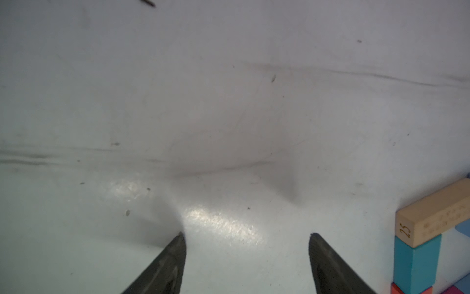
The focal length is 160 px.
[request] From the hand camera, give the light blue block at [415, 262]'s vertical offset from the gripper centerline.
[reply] down 2.2 in
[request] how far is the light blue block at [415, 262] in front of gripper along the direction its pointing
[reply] ~0.8 in
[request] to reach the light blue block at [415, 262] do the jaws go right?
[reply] yes
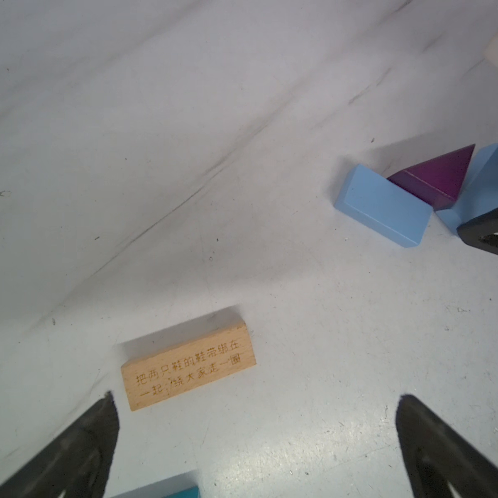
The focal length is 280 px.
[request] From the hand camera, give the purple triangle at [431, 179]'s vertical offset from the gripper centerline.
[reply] up 1.8 in
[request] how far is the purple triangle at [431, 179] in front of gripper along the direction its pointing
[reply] ~4.4 in
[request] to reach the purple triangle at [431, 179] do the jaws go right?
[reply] yes
